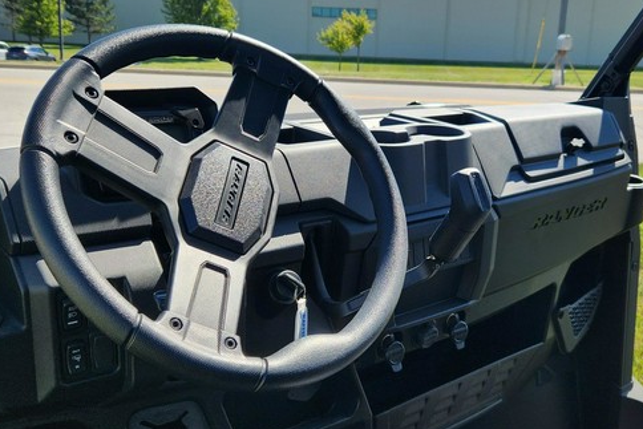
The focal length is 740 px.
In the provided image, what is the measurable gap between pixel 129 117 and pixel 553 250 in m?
1.27

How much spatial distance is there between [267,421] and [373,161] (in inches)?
28.6

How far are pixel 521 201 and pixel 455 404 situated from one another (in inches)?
22.7

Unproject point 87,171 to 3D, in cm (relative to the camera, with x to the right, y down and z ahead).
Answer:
(-35, -6, 113)

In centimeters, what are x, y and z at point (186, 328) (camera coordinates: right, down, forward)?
(-19, 16, 106)

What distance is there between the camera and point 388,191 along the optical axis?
1354mm

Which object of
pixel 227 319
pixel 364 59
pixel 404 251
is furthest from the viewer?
pixel 364 59

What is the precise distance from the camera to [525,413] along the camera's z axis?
7.57 feet

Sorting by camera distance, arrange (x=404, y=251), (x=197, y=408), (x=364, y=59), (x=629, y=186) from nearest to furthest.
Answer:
(x=404, y=251)
(x=197, y=408)
(x=629, y=186)
(x=364, y=59)

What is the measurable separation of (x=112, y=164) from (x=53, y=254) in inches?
6.9

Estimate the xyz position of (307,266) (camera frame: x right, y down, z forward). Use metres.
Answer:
(-0.03, 0.11, 1.51)

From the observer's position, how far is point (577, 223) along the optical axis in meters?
2.02

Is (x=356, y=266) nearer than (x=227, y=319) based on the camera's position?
No

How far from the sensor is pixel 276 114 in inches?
52.9

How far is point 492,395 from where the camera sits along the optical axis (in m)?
2.06

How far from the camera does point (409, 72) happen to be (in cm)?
2110

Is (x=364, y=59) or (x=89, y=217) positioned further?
(x=364, y=59)

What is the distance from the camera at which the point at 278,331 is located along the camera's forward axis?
145 centimetres

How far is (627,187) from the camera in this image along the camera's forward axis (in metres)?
2.18

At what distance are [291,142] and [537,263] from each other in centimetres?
77

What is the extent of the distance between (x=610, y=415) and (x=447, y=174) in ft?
3.56

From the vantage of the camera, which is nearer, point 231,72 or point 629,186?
point 231,72

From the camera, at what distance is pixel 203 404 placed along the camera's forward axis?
5.19ft
